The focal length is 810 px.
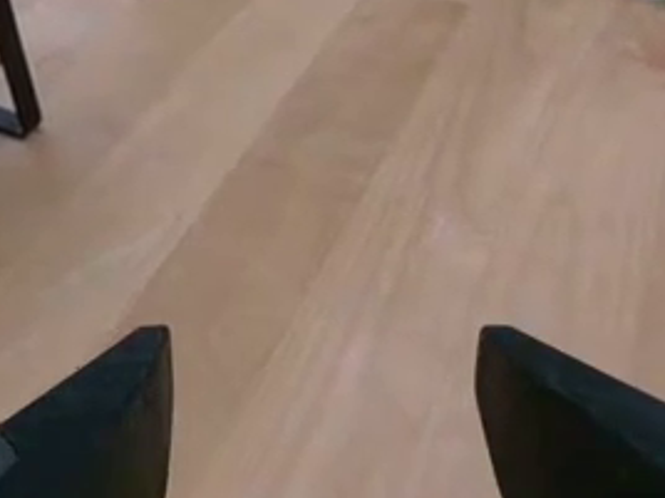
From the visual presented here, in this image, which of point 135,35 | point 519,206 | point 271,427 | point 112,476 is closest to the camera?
point 112,476

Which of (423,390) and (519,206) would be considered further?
(519,206)

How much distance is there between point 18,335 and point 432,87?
0.187 meters

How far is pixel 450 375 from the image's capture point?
231 millimetres

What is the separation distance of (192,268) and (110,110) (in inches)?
3.68

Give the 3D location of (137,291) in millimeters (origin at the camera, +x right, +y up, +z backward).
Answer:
(-61, -13, -247)

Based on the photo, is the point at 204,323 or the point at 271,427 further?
the point at 204,323

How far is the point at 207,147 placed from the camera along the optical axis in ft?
0.972

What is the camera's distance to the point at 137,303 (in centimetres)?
24.4

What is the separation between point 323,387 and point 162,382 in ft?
0.446

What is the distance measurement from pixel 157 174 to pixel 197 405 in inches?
3.86

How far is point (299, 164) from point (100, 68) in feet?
0.341

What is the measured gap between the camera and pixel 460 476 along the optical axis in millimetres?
210

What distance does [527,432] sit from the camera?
3.62 inches

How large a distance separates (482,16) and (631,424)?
0.314m

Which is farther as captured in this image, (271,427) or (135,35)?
(135,35)

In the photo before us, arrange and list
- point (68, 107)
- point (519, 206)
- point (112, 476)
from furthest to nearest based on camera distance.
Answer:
point (68, 107)
point (519, 206)
point (112, 476)

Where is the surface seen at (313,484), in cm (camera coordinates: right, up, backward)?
(-0.5, -6.0, -20.6)

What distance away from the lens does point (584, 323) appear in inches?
9.71

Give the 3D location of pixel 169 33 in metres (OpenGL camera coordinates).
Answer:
(-0.072, 0.096, -0.349)

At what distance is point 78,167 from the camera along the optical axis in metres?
0.286

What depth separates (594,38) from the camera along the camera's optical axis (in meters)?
0.354

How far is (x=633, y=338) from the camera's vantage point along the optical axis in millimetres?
244
